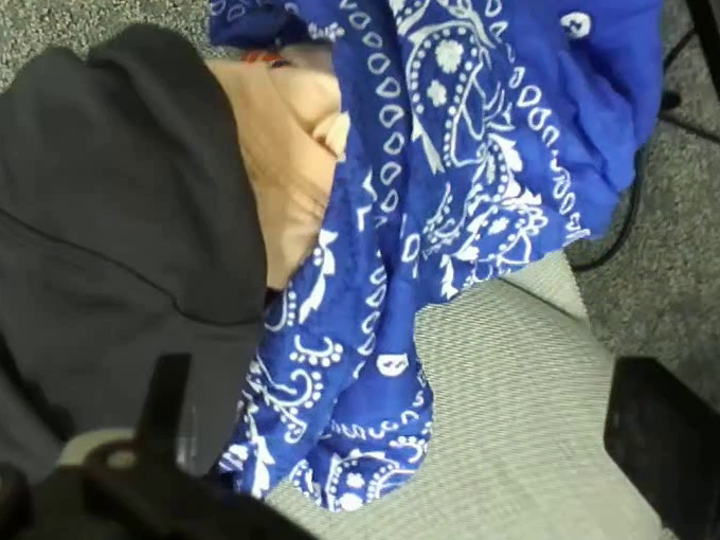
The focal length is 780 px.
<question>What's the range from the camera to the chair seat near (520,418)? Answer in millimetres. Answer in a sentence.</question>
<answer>The range from the camera to the chair seat near (520,418) is 699 millimeters.</answer>
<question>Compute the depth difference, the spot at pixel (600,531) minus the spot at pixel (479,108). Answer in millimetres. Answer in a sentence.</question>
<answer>The distance from the camera to the spot at pixel (600,531) exceeds that to the spot at pixel (479,108) by 448 millimeters.</answer>
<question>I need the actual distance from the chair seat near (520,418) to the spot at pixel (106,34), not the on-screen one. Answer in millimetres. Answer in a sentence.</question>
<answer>A straight line from the chair seat near (520,418) to the spot at pixel (106,34) would be 690 millimeters long.</answer>
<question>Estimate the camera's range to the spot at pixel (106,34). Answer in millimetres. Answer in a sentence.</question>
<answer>Looking through the camera, the spot at pixel (106,34) is about 969 millimeters away.</answer>
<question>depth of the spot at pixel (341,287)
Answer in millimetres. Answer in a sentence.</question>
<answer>The camera sees the spot at pixel (341,287) at a depth of 267 millimeters.</answer>
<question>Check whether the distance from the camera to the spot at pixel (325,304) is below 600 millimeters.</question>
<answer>yes</answer>
